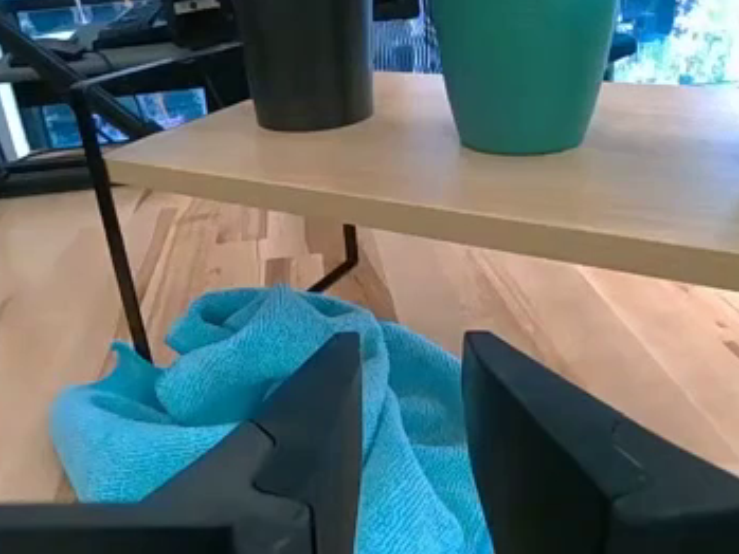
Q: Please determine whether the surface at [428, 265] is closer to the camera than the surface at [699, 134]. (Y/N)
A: N
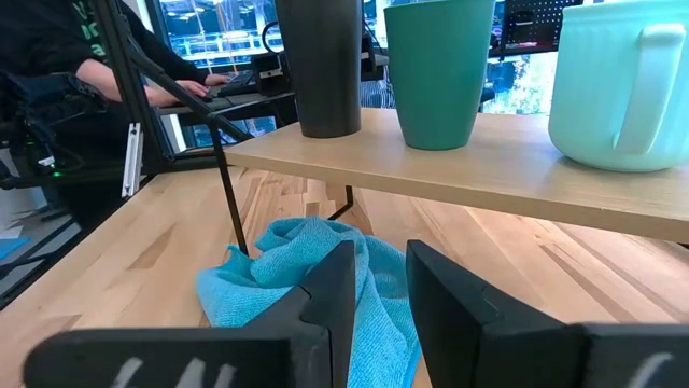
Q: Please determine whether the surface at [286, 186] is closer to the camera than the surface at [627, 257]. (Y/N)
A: N
